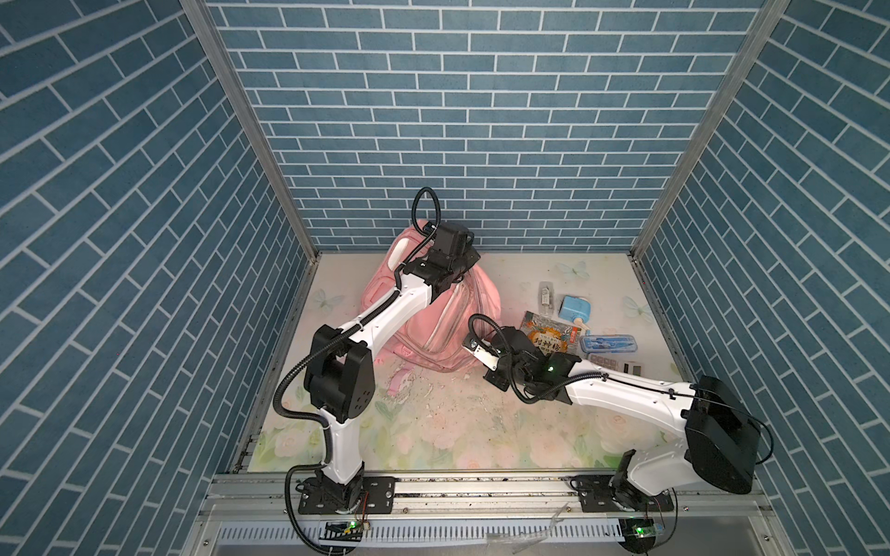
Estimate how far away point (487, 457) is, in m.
0.81
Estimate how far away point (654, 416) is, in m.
0.48
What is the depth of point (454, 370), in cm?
88.1
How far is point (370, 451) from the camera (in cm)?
81.4
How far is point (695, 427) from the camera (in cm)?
42.4
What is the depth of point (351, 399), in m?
0.49
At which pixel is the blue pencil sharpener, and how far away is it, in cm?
(572, 307), 102.5 cm
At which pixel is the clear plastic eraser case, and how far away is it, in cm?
(547, 289), 111.6 cm
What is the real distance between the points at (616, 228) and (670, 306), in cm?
31.4
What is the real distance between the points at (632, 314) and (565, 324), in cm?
22.8
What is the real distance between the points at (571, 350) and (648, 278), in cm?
47.7
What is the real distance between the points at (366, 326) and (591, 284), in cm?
86.6
